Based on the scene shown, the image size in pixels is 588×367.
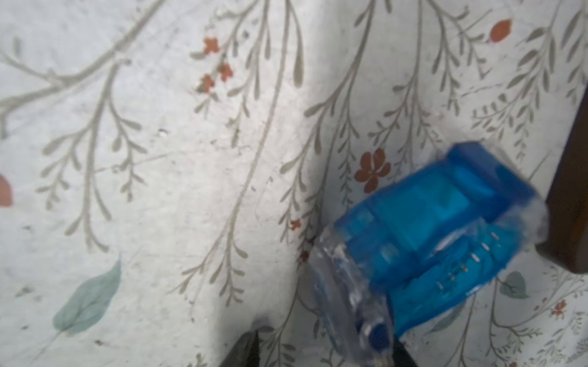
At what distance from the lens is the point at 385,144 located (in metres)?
0.093

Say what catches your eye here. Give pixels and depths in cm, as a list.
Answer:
- floral tabletop (108, 161): 7.5 cm

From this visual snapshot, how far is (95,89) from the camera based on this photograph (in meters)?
0.069

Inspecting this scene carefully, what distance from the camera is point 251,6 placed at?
0.071m

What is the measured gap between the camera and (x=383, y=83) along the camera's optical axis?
0.281 feet

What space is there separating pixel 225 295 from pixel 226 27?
76 millimetres

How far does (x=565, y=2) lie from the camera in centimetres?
9.2

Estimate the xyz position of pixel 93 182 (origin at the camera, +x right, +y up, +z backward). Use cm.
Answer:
(-5.0, 0.0, -7.6)

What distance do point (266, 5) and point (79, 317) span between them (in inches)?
3.83

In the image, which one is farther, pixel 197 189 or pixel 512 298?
pixel 512 298

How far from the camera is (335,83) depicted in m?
0.082

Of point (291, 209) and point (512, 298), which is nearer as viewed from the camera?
point (291, 209)

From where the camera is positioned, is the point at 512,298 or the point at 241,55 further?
the point at 512,298

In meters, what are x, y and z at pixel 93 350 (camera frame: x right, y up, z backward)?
(-0.061, -0.048, -0.091)

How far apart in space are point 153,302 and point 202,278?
16 millimetres

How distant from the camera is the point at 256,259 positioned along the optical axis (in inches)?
3.75

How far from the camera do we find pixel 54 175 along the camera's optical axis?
0.073 metres
